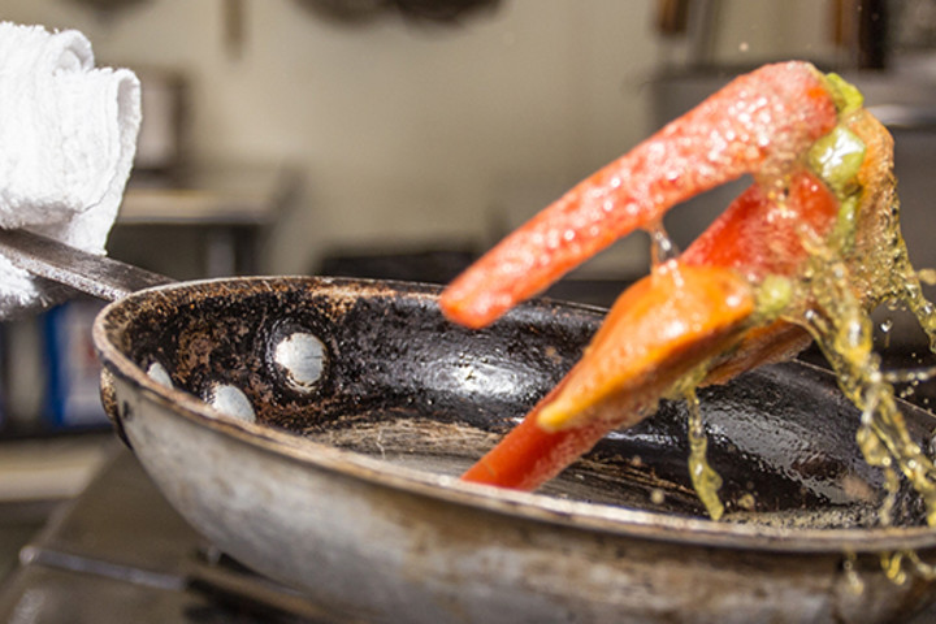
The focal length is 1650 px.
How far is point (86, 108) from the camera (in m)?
0.608
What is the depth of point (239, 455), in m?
0.394
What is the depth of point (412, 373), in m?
0.587
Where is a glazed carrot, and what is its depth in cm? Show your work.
Position in the image: (650, 183)
Opposite edges: (441, 308), (824, 83)
Apparent size = √((824 − 441)² + (308 − 83)²) = 444 px
Physical size ≈ 11.6 cm
Distance = focal length × physical size ÷ apparent size = 1650 × 11.6 ÷ 444 = 43.1 cm
